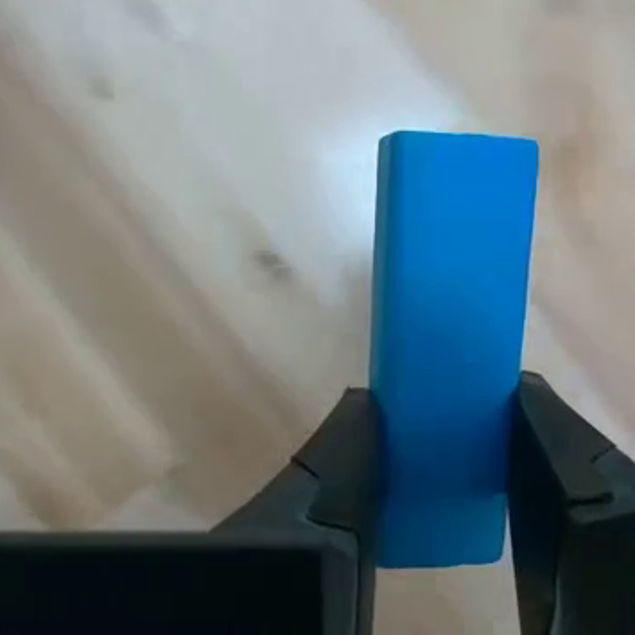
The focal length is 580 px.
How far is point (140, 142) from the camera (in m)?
0.17
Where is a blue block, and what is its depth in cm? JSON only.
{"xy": [454, 178], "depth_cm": 8.7}
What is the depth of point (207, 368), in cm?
17.3
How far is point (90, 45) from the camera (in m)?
0.17
